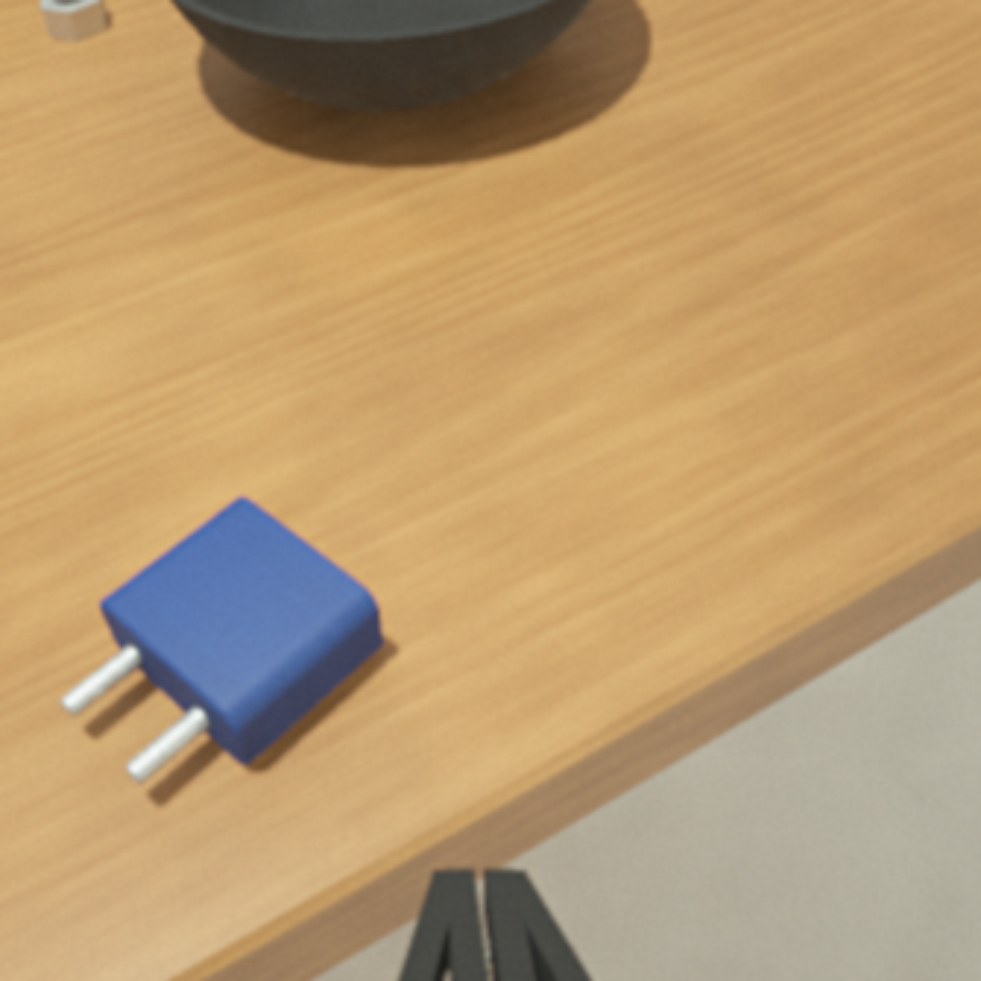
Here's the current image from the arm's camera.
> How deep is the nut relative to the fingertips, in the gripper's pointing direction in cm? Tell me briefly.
I'd say 28.8 cm.
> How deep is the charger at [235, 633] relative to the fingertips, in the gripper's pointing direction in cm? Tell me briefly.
I'd say 6.9 cm.
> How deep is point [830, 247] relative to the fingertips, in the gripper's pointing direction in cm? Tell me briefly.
I'd say 17.5 cm.
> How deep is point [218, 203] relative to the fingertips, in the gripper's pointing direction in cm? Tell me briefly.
I'd say 21.0 cm.
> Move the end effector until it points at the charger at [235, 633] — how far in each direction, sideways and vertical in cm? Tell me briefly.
Shift it 3.7 cm to the left and 0.2 cm up.
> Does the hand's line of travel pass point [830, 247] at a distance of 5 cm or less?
No.
